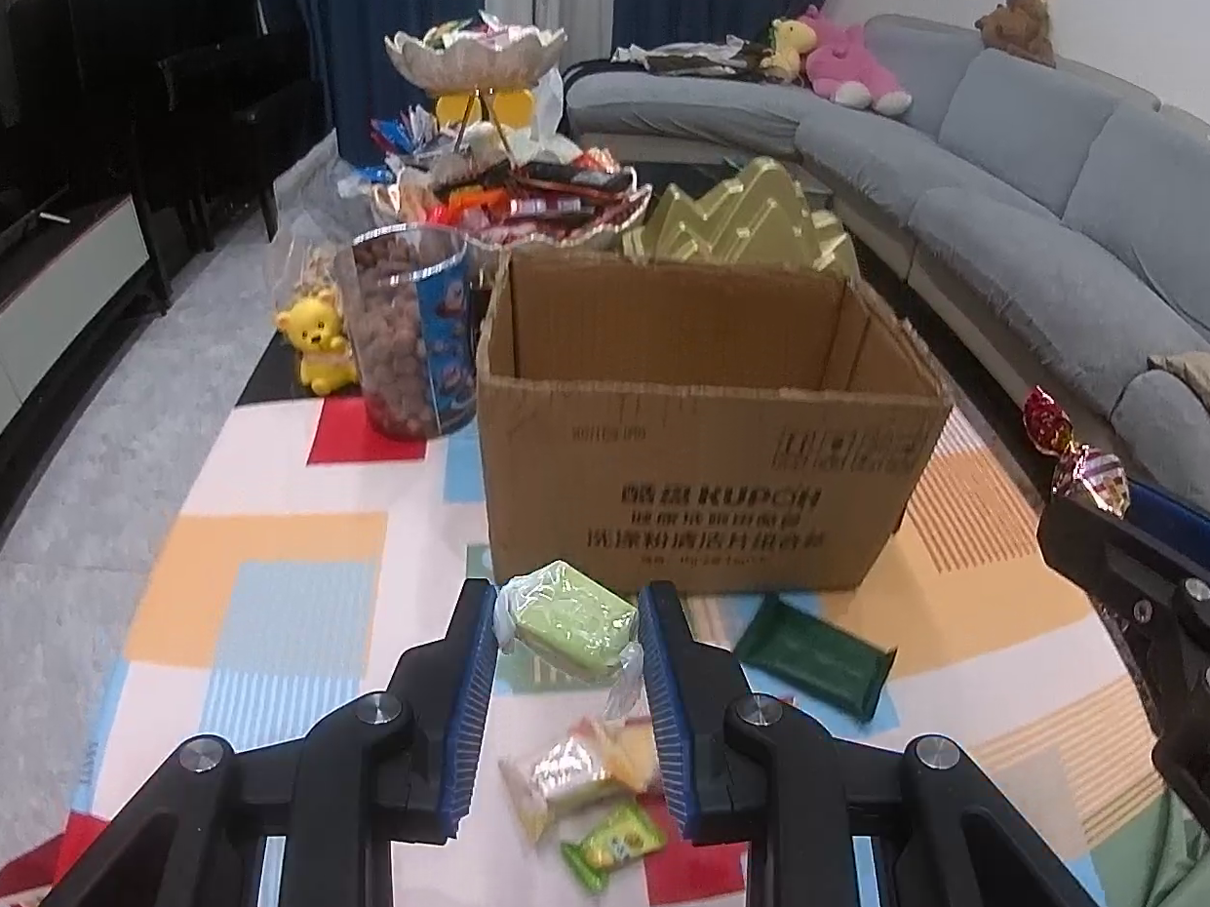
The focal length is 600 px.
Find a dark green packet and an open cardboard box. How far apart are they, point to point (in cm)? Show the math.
Dark green packet: at (814, 655), depth ≈ 30.7 cm
Open cardboard box: at (711, 504), depth ≈ 29.3 cm
Offset across the image ≈ 11.4 cm
Depth offset = 30.7 - 29.3 = 1.4 cm
Total distance = √(offset across the image² + depth offset²) = √(11.4² + 1.4²) = 11.5 cm
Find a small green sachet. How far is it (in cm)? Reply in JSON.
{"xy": [613, 840], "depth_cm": 23.4}
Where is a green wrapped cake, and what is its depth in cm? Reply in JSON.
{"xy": [574, 620], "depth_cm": 11.5}
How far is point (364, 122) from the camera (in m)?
2.24
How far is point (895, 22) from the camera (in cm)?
190.2
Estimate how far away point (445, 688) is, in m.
0.09
